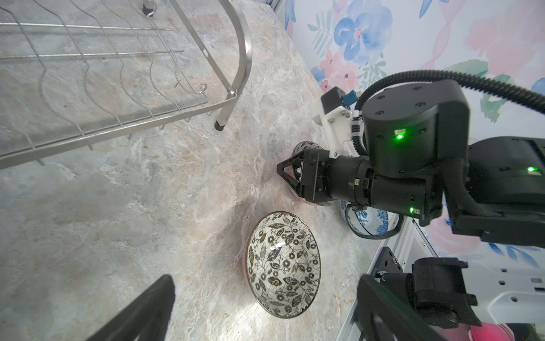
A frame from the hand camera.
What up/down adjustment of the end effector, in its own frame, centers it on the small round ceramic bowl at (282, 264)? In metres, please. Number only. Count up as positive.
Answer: -0.158
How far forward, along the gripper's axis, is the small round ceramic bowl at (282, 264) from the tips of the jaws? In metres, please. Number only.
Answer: 0.141
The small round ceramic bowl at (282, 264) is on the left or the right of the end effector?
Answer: right
